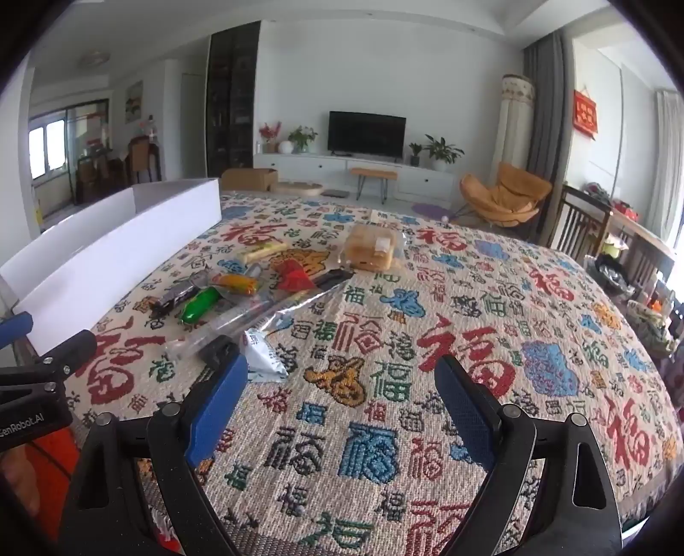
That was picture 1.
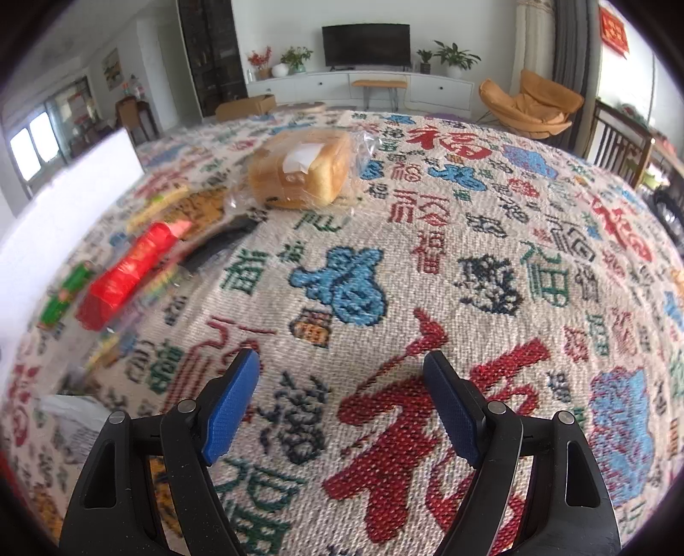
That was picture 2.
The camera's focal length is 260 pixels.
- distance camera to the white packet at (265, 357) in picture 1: 213 mm
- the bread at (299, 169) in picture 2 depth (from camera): 164 mm
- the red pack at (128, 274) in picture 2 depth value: 142 mm
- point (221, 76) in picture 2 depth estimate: 2140 mm
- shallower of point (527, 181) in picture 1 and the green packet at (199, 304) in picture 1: the green packet at (199, 304) in picture 1
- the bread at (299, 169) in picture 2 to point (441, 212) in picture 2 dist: 113 mm
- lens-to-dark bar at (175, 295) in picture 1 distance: 287 mm
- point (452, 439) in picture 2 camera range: 74 mm
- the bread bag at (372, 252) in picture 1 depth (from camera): 375 mm
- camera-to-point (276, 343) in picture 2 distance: 130 mm
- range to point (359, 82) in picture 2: 1877 mm
